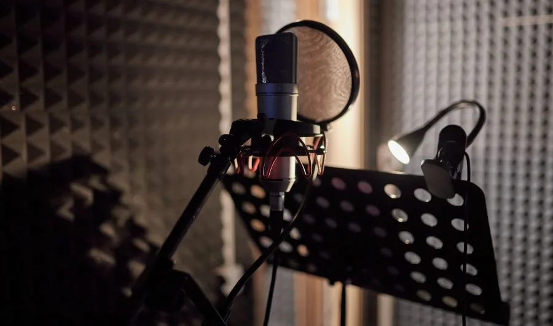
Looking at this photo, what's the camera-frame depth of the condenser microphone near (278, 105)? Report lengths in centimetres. 86.4 cm
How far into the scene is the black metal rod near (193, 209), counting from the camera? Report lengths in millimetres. 759 mm
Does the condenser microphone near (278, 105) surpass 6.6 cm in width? no
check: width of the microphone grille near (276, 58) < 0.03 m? no
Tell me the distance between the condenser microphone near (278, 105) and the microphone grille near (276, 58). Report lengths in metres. 0.060 m
